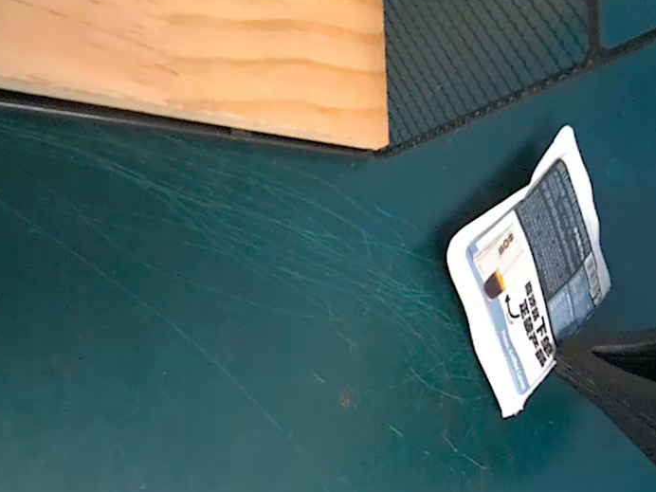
The actual distance between the surface at (x=599, y=242) and the surface at (x=287, y=130) is close to 9.4 in.
The actual distance between the surface at (x=621, y=474) and the surface at (x=581, y=205) is close to 6.2 in.
The actual distance between the surface at (x=422, y=187) and the surface at (x=90, y=251) is close to 6.4 in.
Between the surface at (x=90, y=251) and the surface at (x=621, y=474), the object deeper in the scene is the surface at (x=621, y=474).
The surface at (x=599, y=242) lies at roughly 16.0 in from the camera.
Measured from the camera, the surface at (x=151, y=114) is 8.5 in away.
Looking through the camera, the surface at (x=287, y=130) is about 9.6 in away.
